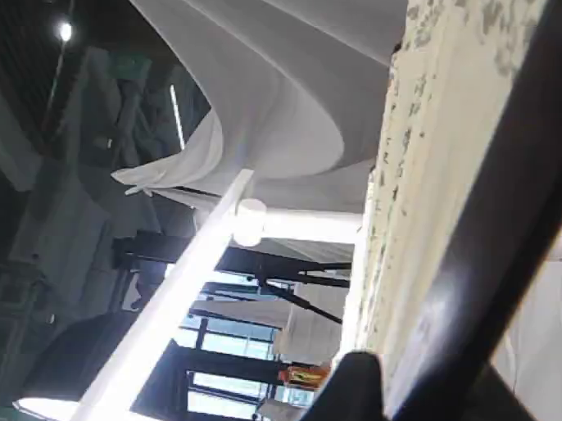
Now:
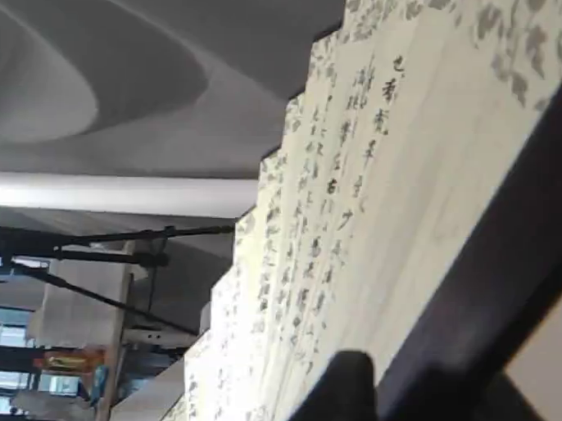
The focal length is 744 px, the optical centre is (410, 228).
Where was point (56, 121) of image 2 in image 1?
[308, 158]
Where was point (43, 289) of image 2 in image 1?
[289, 309]
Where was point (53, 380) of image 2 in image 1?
[286, 391]
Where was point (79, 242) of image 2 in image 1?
[321, 268]
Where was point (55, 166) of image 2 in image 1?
[304, 198]
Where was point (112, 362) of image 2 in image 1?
hidden
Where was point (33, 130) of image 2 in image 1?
[288, 166]
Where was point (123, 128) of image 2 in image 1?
[363, 163]
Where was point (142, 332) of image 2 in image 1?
hidden
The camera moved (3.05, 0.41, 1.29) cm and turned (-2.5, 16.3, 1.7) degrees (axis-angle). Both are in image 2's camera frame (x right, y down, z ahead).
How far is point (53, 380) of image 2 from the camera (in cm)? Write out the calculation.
Same point in image 1: (286, 391)
Lens distortion: small
Corrected for the turn = (286, 391) rotated by (2.5, -16.3, -1.7) degrees = (58, 378)
Parallax in x = 58 − 53 = 5 px, too small to triangulate
Depth ≈ 304.8 cm
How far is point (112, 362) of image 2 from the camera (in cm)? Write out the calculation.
Same point in image 1: hidden, so can't triangulate
Depth ≈ 284.9 cm
